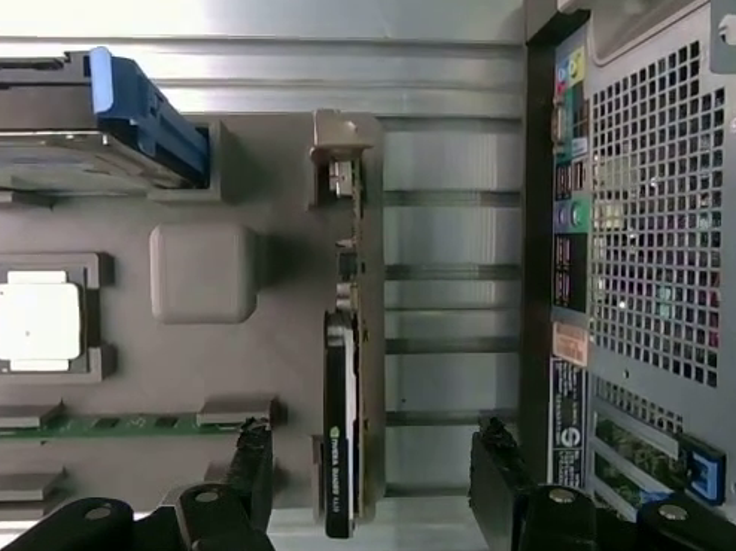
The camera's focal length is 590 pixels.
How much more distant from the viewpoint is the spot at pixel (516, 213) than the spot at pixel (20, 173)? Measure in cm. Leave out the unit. 11.1
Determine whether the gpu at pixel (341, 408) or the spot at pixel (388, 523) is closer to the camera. gpu at pixel (341, 408)
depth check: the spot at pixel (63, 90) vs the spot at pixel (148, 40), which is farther spot at pixel (148, 40)
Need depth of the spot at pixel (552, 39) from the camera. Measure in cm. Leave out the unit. 29.0
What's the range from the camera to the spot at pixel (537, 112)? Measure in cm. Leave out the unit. 30.0
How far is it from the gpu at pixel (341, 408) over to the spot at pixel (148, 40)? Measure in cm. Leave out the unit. 21.6
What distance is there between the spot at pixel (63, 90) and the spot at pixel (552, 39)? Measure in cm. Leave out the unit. 23.1
